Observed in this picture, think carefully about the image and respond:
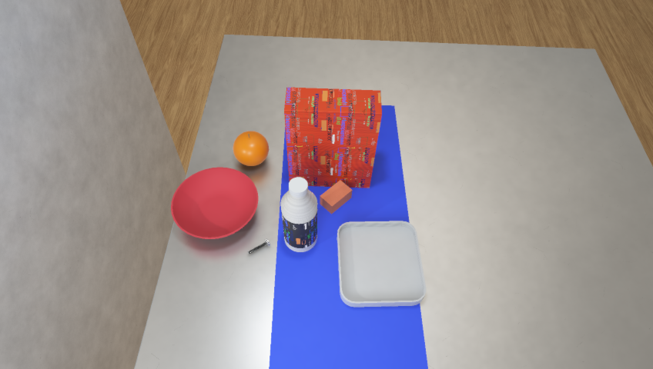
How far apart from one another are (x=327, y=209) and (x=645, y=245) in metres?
0.600

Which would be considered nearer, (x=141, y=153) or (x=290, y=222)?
(x=290, y=222)

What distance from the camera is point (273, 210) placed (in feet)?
2.892

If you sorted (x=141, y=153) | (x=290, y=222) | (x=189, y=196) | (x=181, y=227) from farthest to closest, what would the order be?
(x=141, y=153) > (x=189, y=196) > (x=181, y=227) > (x=290, y=222)

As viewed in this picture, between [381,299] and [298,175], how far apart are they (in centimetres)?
28.3

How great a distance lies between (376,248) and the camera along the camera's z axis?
2.734 feet

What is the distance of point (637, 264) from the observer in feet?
2.725

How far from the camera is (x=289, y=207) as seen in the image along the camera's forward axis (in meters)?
0.730

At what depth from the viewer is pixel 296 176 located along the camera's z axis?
2.921 feet

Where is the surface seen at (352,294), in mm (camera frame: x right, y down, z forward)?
(44, 189, 780)

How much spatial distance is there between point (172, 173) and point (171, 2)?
1438mm

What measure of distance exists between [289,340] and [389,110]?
0.564 meters

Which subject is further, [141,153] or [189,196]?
[141,153]

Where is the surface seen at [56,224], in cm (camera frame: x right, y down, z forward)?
(-54.0, 8.1, 91.2)

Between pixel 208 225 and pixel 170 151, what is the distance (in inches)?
31.00

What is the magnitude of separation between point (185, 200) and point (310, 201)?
278mm

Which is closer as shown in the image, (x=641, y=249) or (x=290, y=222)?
(x=290, y=222)

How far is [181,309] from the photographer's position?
0.762 m

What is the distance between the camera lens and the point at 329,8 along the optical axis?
8.445 feet

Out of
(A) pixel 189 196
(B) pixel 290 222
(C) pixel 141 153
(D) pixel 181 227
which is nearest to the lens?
(B) pixel 290 222

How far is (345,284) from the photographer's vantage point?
79.2 centimetres

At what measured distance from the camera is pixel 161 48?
2.332 metres

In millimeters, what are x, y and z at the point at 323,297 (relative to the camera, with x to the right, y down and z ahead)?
(-6, 194, 779)
